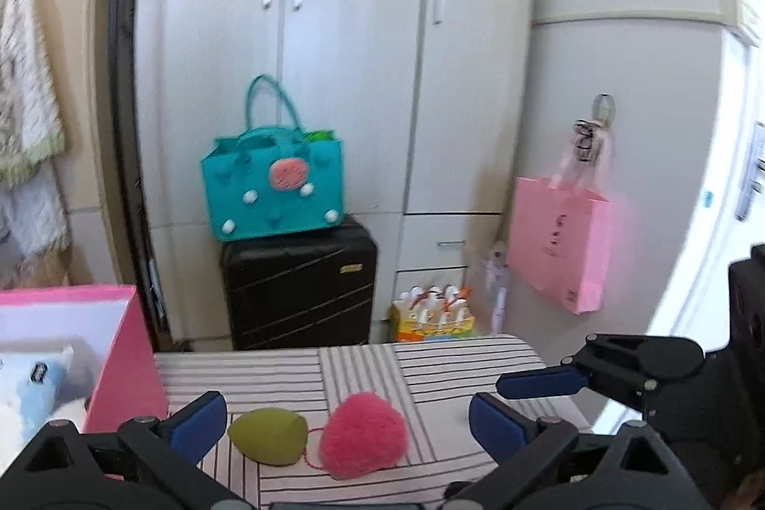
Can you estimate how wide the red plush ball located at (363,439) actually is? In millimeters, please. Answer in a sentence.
To fit around the red plush ball located at (363,439), the fingers should spread 59 millimeters.
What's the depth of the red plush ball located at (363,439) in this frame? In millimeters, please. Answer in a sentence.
In camera coordinates, the red plush ball located at (363,439) has a depth of 245 millimeters.
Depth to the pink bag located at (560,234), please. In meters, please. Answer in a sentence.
From the lens, the pink bag located at (560,234) is about 0.809 meters away.
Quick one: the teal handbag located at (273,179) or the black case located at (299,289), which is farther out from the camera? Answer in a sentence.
Comparing the black case located at (299,289) with the teal handbag located at (273,179), the object at greater depth is the black case.
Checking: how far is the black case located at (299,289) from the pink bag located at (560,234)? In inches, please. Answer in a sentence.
The actual distance between the black case located at (299,289) and the pink bag located at (560,234) is close to 24.3 inches.
